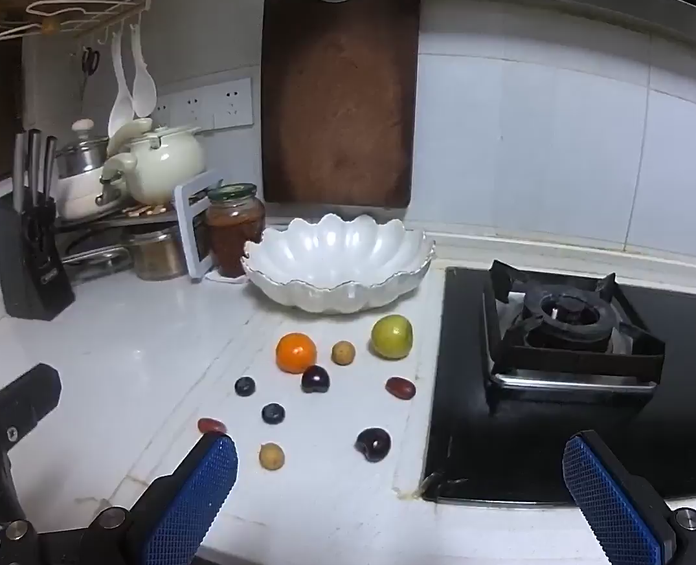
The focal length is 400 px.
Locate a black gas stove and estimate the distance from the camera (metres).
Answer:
[576, 335], 0.387 metres

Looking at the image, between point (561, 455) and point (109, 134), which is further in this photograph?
point (109, 134)

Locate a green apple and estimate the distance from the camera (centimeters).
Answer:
(392, 336), 42.6 centimeters

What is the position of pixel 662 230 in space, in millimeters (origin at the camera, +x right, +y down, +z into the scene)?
(577, -111, 573)

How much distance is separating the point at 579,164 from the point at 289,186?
0.509 m

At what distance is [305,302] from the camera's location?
499mm

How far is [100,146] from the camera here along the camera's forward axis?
0.635 metres

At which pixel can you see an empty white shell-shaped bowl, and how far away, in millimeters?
(340, 264), 676 millimeters

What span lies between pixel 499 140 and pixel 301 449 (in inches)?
21.84

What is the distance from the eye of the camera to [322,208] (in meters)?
0.738

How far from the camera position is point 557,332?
0.395 m

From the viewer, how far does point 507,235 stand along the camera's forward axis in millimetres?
671

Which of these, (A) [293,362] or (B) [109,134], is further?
(B) [109,134]

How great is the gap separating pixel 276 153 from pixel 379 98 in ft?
0.678

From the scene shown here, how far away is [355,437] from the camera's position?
1.124 ft

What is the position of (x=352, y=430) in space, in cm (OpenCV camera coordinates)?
(0.2, 13.5, 35.0)

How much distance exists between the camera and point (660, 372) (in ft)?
1.086

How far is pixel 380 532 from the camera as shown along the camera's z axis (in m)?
0.252

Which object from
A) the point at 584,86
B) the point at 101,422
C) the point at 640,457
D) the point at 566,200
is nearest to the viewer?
the point at 640,457

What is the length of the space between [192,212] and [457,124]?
45.7cm
